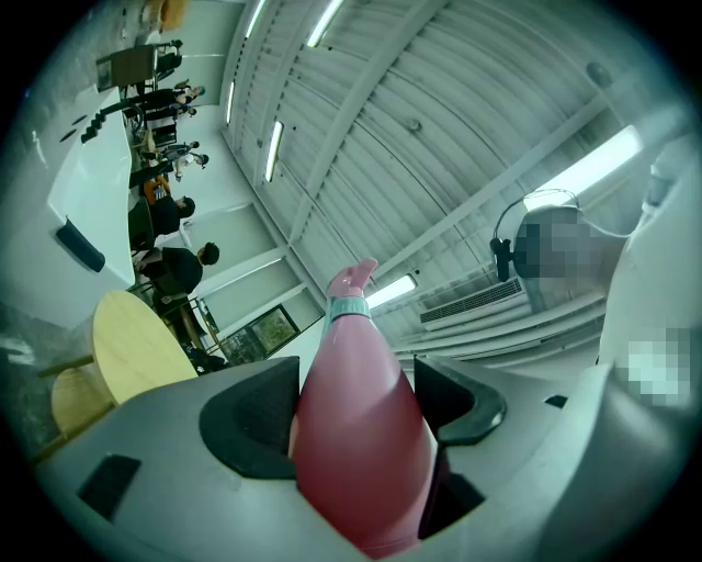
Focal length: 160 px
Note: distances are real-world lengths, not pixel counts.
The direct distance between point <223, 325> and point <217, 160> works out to 407cm.
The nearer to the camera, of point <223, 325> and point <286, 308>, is point <223, 325>.
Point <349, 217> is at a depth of 224cm.
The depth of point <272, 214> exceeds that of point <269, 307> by 51cm.
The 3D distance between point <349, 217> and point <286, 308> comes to 216cm.
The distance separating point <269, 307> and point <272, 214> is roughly 208cm.
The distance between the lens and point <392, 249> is 202cm.
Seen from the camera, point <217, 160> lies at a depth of 298cm.
